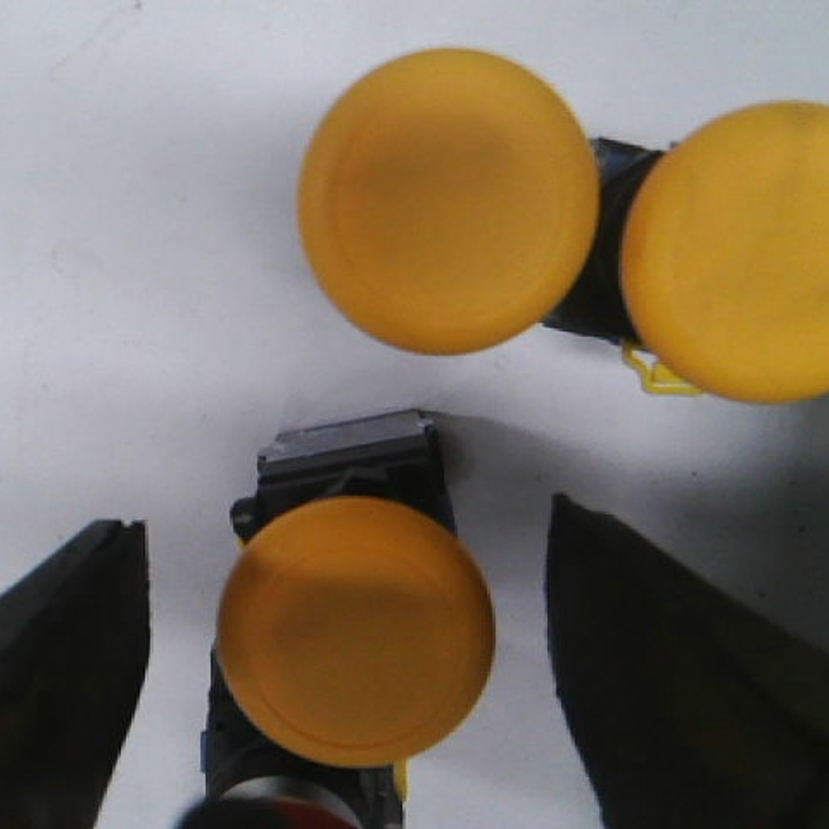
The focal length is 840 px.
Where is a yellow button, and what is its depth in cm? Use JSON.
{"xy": [451, 180], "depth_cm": 10.5}
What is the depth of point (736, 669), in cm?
7.7
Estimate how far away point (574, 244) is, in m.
0.107
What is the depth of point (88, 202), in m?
0.182
